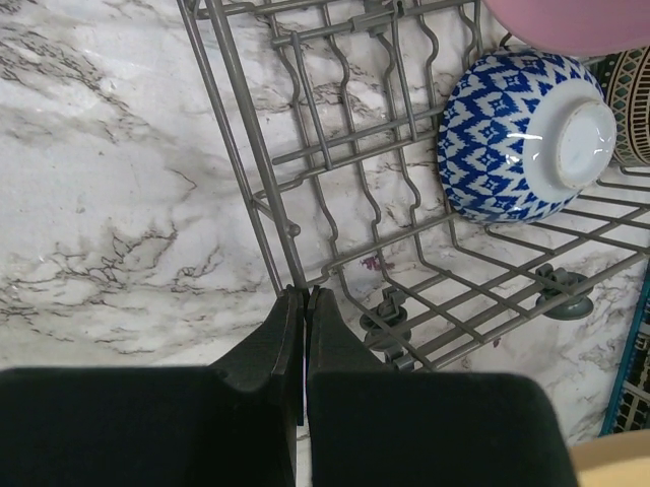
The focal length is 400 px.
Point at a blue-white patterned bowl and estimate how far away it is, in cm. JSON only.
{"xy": [526, 137], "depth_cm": 20.9}
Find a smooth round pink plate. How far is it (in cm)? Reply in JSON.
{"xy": [590, 38], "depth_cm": 17.4}
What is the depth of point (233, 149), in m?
0.208
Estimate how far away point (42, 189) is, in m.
0.182
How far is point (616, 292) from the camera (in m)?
0.387
